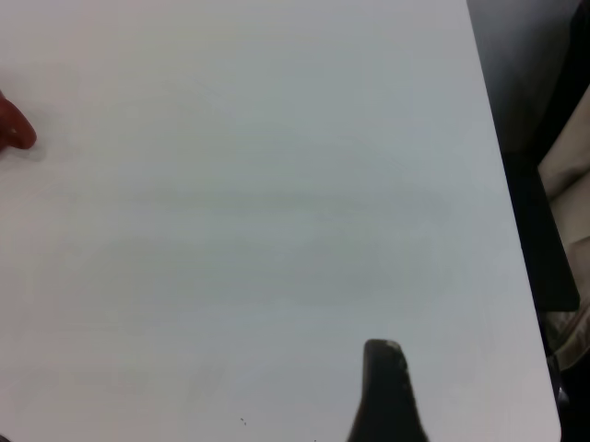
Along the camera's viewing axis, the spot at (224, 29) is 65.7cm out.
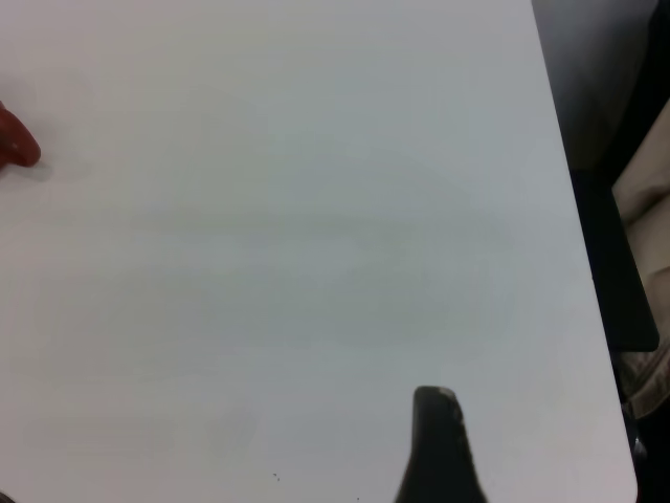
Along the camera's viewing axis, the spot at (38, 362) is 48.1cm out.
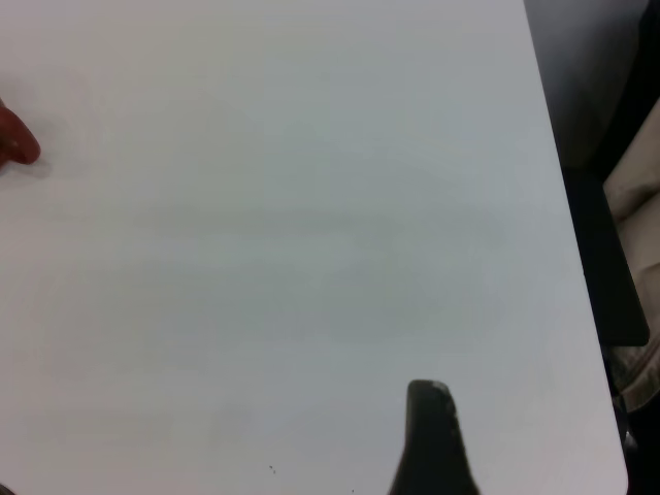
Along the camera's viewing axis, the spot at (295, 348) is 49.0cm out.
